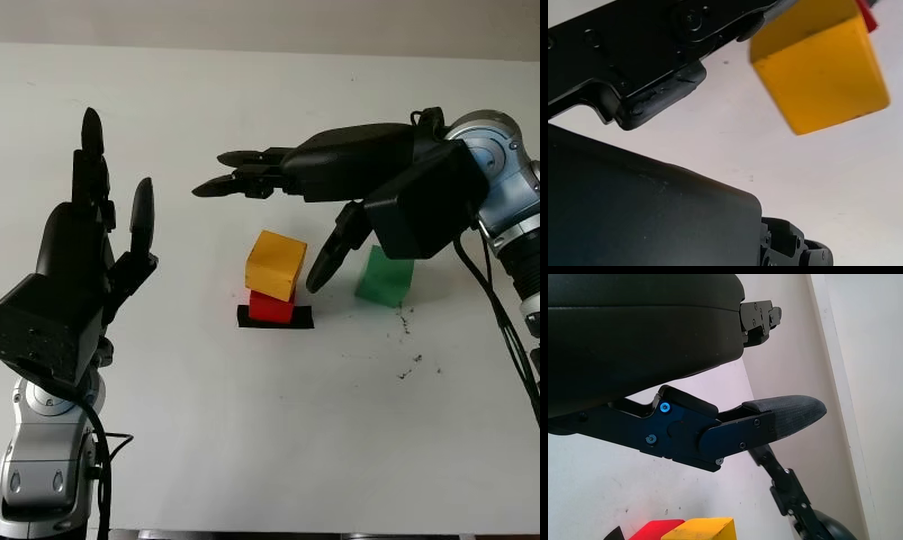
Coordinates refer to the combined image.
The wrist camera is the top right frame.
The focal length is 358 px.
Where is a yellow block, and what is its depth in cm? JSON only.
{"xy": [823, 58], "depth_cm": 14.1}
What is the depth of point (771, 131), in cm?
30.3
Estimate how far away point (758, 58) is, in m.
0.144
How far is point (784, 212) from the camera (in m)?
0.381
